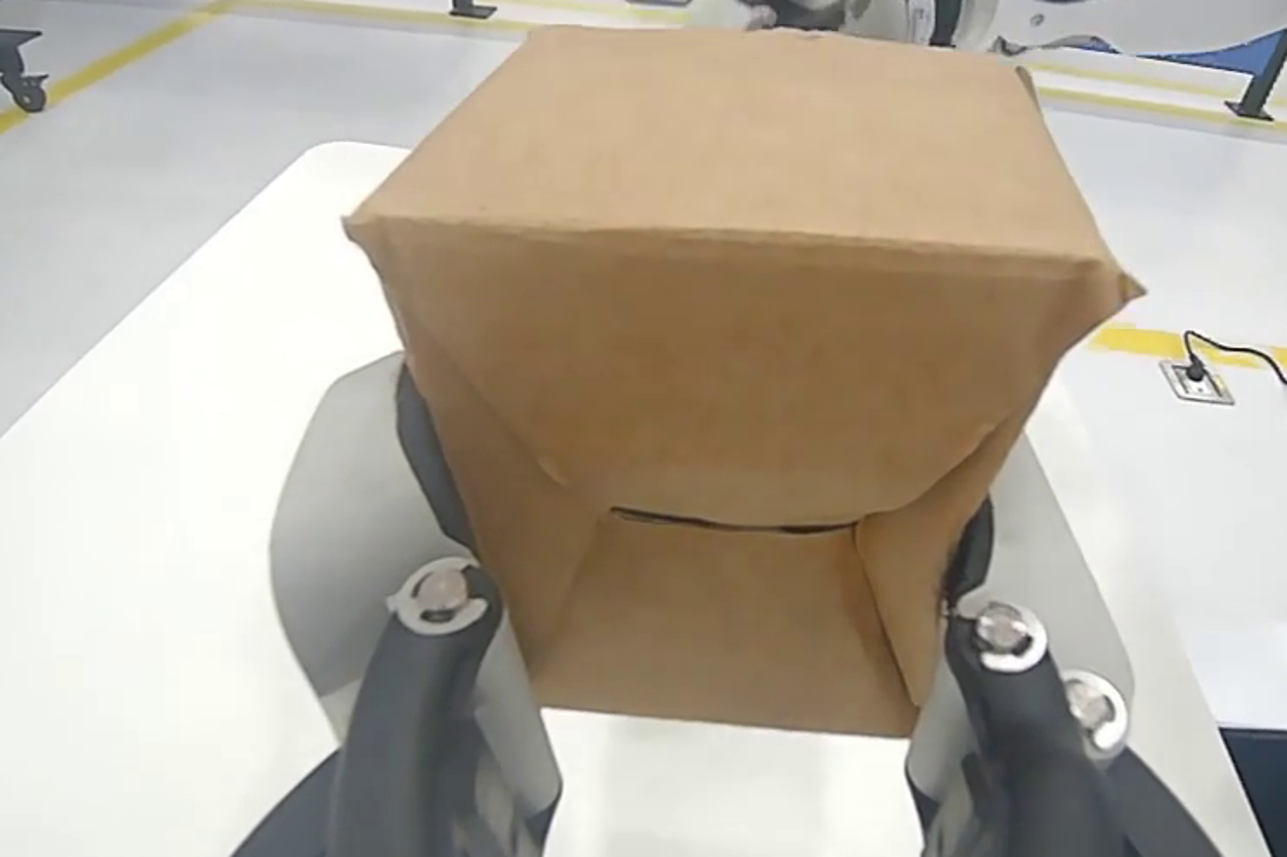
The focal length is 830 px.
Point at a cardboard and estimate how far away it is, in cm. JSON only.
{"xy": [733, 314], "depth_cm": 8.2}
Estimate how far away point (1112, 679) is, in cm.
9.0
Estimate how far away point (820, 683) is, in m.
0.120
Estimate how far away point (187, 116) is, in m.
2.117
